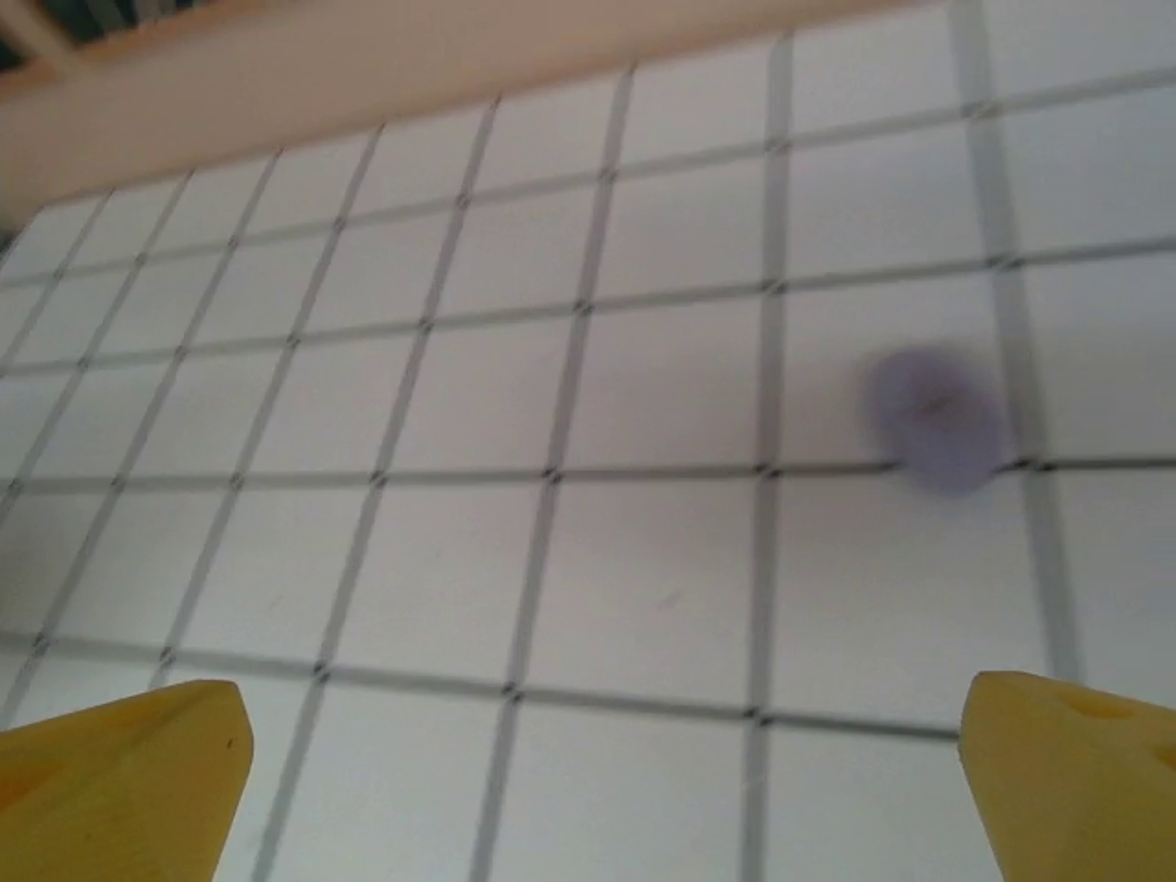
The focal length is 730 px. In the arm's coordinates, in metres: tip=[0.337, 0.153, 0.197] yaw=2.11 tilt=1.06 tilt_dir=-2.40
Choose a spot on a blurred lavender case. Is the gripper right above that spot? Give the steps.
Blurred lavender case: at (938, 419)
Going straight down, the gripper lands at: (792, 826)
Gap right in the image: about 0.076 m
Gap up in the image: about 0.128 m
Image right, in the arm's axes = (cos(yaw), sin(yaw)) = (cos(2.11), sin(2.11)) = (-0.513, 0.858)
Image up, in the arm's axes = (-sin(yaw), cos(yaw)) = (-0.858, -0.513)
Move = gap right * image right + gap up * image up = 0.076 * (-0.513, 0.858) + 0.128 * (-0.858, -0.513) = (-0.149, 0.000) m
Goal = tip + move = (0.337, 0.153) + (-0.149, 0.000) = (0.188, 0.153) m
Length of the move = sqrt((-0.149)^2 + 0.000^2) = 0.149 m
Lined up (within 0.02 m)? 0.149 >= 0.02, so no
